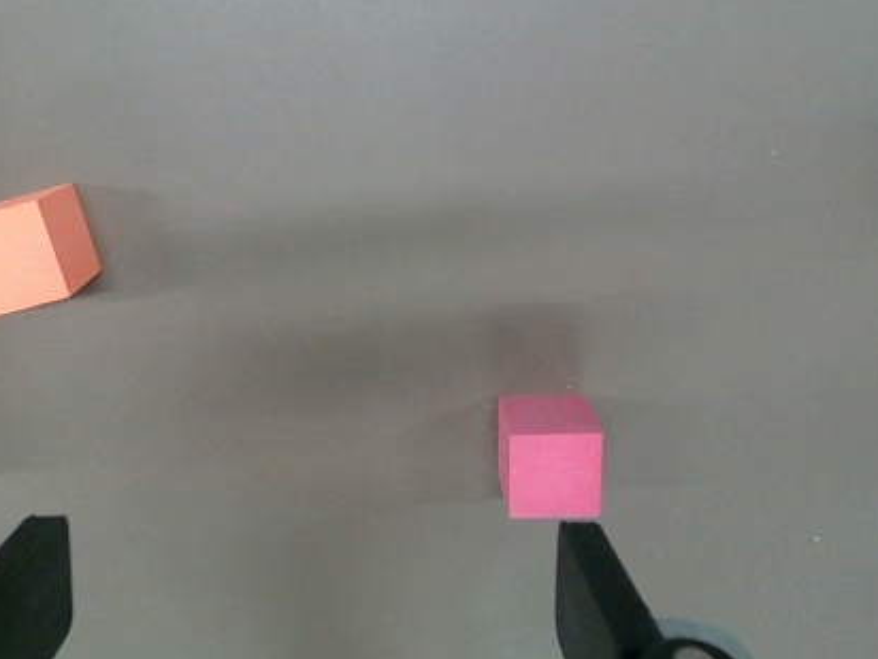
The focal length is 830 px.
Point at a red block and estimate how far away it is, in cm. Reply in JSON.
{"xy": [548, 431], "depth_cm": 52.3}
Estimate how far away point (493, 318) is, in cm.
55.9
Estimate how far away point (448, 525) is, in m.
0.595
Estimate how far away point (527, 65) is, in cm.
52.1
